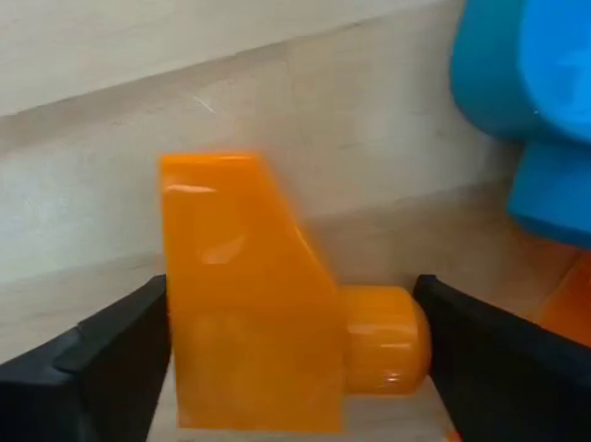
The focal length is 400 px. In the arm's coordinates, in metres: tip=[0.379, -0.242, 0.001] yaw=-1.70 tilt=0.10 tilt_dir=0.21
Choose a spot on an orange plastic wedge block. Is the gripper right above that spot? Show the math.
Orange plastic wedge block: pixel (273, 334)
Going straight down, the gripper lands at: (295, 293)
Error right in the picture ≈ -0.006 m
Error up in the picture ≈ 0.000 m
Picture right, in the arm's axes = (cos(yaw), sin(yaw)) = (cos(-1.70), sin(-1.70)) = (-0.129, -0.992)
Picture up, in the arm's axes = (-sin(yaw), cos(yaw)) = (0.992, -0.129)
Move = error right · picture right + error up · picture up = -0.006 · (-0.129, -0.992) + 0.000 · (0.992, -0.129) = (0.001, 0.006) m
New position = tip + move = (0.379, -0.242) + (0.001, 0.006) = (0.380, -0.236) m
Length of the move = √(0.001² + 0.006²) = 0.006 m
Lined up (within 0.02 m)? 0.006 < 0.02, so yes
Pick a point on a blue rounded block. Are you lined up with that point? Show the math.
Blue rounded block: pixel (550, 60)
Going straight down, the gripper lands at: (295, 293)
Error right in the picture ≈ 0.042 m
Error up in the picture ≈ 0.056 m
Picture right, in the arm's axes = (cos(yaw), sin(yaw)) = (cos(-1.70), sin(-1.70)) = (-0.129, -0.992)
Picture up, in the arm's axes = (-sin(yaw), cos(yaw)) = (0.992, -0.129)
Move = error right · picture right + error up · picture up = 0.042 · (-0.129, -0.992) + 0.056 · (0.992, -0.129) = (0.050, -0.049) m
New position = tip + move = (0.379, -0.242) + (0.050, -0.049) = (0.429, -0.291) m
Length of the move = √(0.050² + (-0.049)²) = 0.070 m
Lined up (within 0.02 m)? 0.070 ≥ 0.02, so no
